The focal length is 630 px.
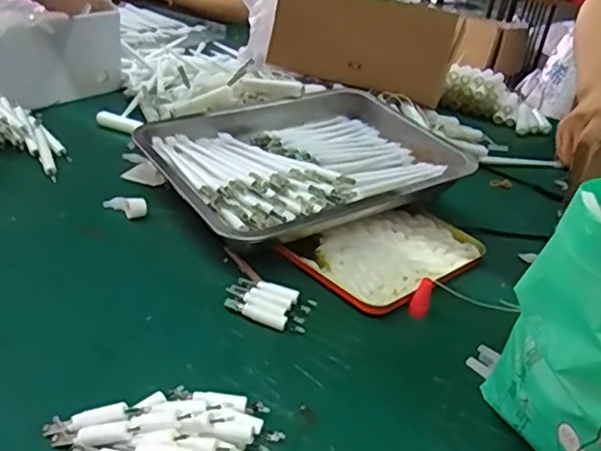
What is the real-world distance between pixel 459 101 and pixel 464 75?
4.6cm

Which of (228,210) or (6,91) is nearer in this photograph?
(228,210)

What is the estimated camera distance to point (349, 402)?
19.81 inches

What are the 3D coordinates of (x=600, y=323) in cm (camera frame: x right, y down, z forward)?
(16.6, 5.5, 34.8)

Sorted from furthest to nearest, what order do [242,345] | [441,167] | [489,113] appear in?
[489,113] → [441,167] → [242,345]

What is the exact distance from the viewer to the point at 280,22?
38.20 inches

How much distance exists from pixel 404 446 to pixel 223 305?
21.0 cm

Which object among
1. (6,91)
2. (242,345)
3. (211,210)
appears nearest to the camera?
(242,345)

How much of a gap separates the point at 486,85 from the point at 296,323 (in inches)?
28.65

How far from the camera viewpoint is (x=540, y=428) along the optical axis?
0.45 metres

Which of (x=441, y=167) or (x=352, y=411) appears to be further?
(x=441, y=167)

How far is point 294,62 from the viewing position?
974mm

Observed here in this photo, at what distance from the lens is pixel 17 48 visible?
86.2 cm

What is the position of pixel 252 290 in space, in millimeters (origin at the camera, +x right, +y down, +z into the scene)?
(-45, 61, 593)

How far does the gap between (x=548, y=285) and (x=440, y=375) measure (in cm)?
17.7

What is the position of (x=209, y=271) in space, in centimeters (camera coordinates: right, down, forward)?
(-9.2, 4.7, 63.5)

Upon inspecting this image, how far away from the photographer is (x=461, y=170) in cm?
76.7

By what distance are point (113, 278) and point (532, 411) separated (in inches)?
15.26

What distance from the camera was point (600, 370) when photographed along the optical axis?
362 mm

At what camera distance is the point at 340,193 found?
27.93 inches

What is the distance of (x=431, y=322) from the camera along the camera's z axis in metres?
0.60

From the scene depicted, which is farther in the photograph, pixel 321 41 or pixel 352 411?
pixel 321 41

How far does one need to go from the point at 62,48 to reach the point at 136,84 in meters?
0.13
